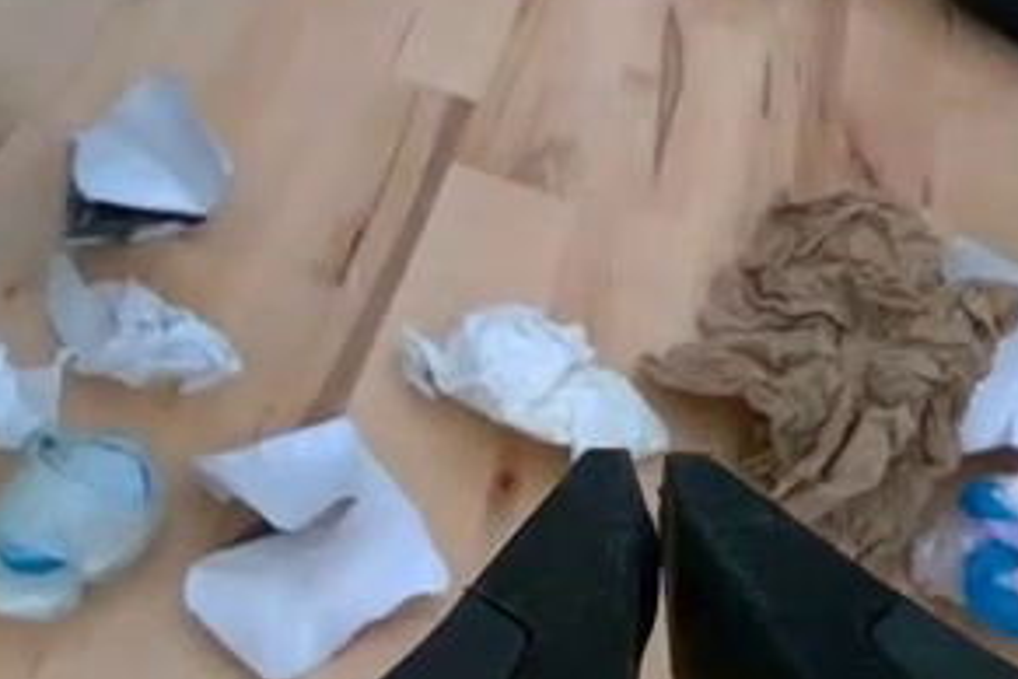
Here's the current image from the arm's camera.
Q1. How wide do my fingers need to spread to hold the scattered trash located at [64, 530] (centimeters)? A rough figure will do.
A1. 3

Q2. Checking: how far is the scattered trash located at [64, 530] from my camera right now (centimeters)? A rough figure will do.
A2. 26

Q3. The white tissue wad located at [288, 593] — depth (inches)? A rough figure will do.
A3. 11

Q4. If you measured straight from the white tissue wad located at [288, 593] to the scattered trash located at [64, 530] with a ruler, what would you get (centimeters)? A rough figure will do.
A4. 6

